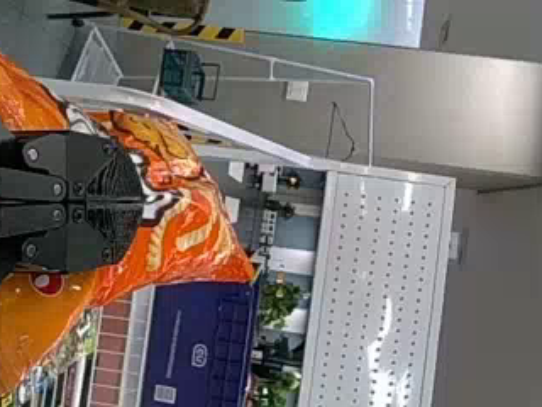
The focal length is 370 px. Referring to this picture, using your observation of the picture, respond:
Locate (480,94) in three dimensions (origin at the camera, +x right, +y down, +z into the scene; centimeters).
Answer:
(124.5, -65.2, 218.4)

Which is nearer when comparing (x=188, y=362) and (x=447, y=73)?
(x=188, y=362)

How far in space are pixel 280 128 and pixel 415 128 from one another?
0.808 m

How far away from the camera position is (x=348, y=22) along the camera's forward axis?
8.298 feet

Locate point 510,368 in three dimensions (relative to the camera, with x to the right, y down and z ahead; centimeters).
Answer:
(146.8, 101.4, 225.1)

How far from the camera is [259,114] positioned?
2207 mm

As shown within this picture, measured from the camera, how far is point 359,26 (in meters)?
2.525

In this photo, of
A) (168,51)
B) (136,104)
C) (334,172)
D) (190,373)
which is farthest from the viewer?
(168,51)

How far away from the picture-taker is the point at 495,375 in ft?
7.830

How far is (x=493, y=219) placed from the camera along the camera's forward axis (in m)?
2.679

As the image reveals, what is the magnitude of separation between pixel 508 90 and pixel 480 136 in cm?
32.9

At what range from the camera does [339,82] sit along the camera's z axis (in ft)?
7.130

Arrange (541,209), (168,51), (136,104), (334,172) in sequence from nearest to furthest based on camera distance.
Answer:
(136,104)
(334,172)
(168,51)
(541,209)

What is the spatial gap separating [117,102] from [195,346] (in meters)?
1.027

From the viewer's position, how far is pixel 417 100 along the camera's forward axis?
2202mm

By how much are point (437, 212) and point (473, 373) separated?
2678mm

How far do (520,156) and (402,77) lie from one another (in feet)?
2.726

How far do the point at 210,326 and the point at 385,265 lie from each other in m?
0.779

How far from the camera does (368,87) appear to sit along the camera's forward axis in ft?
7.108

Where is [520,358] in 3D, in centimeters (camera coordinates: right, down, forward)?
(147.9, 92.0, 217.7)

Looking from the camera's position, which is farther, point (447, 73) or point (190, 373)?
point (447, 73)

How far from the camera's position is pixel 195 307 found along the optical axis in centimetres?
117.8
